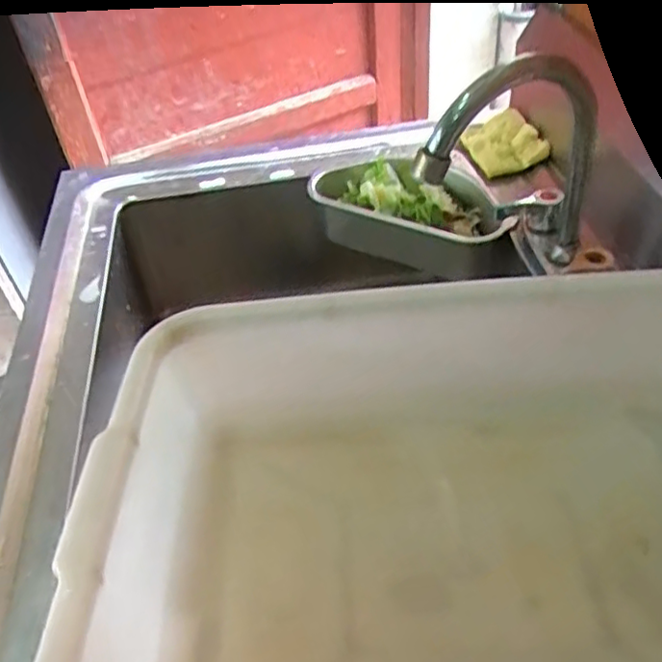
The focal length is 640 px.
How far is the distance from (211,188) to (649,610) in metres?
0.588

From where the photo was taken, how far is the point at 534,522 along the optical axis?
0.407 m

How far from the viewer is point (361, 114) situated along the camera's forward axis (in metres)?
1.516

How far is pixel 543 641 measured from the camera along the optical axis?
0.364m

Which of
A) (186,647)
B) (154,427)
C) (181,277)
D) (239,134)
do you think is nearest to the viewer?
(186,647)

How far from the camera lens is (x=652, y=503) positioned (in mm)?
405

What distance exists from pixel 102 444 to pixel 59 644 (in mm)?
101

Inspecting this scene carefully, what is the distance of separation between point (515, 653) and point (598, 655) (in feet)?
0.149

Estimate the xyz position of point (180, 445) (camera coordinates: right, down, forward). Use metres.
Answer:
(-0.102, 0.078, 0.438)

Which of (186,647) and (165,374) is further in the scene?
(165,374)

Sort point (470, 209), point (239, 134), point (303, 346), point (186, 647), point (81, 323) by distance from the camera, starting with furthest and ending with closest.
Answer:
1. point (239, 134)
2. point (470, 209)
3. point (81, 323)
4. point (303, 346)
5. point (186, 647)

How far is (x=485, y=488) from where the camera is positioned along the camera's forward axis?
1.394ft

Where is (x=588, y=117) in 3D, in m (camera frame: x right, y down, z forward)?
(0.190, -0.157, 0.476)

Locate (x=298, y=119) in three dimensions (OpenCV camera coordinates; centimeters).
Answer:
(-7.4, -48.2, 146.9)

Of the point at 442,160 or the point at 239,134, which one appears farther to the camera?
the point at 239,134

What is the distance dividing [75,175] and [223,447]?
44.5cm

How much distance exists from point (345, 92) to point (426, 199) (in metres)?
0.907

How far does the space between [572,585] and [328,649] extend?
0.487 ft

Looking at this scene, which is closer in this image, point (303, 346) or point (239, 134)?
point (303, 346)

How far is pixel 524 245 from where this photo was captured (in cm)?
62.3

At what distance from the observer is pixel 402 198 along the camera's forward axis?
707 mm

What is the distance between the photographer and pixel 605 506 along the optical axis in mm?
407

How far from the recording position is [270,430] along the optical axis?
1.512ft
